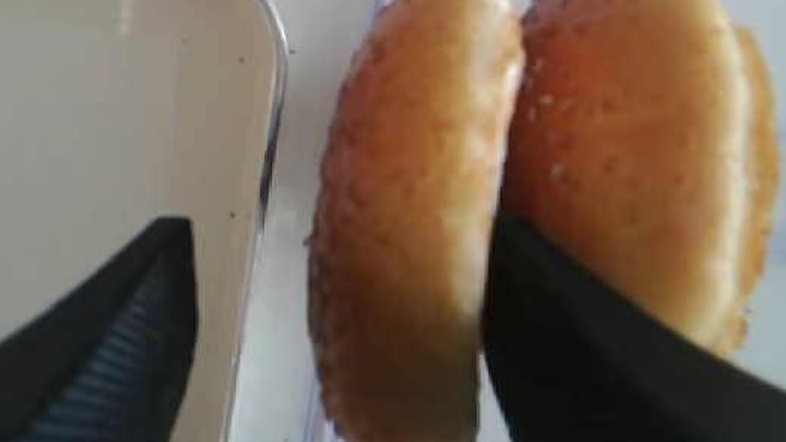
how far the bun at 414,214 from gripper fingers Roughly 33 mm.
